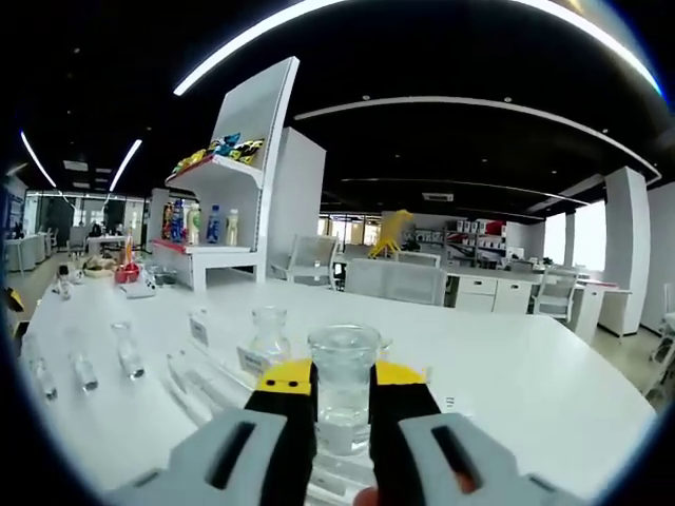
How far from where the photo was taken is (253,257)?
98.0 centimetres

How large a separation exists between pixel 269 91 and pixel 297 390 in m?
1.419

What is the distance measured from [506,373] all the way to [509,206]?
6.036 metres

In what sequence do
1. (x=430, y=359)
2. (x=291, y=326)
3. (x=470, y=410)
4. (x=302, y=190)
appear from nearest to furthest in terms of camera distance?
1. (x=470, y=410)
2. (x=430, y=359)
3. (x=291, y=326)
4. (x=302, y=190)

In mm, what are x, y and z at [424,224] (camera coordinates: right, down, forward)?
(1999, -777, 5488)

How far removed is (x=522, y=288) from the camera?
1.678m

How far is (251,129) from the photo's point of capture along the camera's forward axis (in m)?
1.026

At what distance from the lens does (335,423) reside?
3.77 inches

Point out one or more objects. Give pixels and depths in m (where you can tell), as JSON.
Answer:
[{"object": "white table", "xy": [527, 391]}, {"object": "clear reagent rack", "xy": [210, 385]}, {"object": "white shelf", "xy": [228, 201], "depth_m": 1.048}, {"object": "clear glass reagent bottle", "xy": [344, 381]}]

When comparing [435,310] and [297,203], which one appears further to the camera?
[297,203]

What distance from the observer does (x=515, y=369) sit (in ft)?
1.059

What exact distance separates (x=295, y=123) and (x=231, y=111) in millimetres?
2246

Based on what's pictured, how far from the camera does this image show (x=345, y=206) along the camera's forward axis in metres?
5.416

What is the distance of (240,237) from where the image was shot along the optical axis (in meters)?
1.010

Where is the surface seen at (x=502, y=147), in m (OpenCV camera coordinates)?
(2.486, -1.714, 2.616)

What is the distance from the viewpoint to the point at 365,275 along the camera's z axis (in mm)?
1041

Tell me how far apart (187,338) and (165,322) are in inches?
4.84

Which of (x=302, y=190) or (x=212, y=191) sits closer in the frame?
(x=212, y=191)
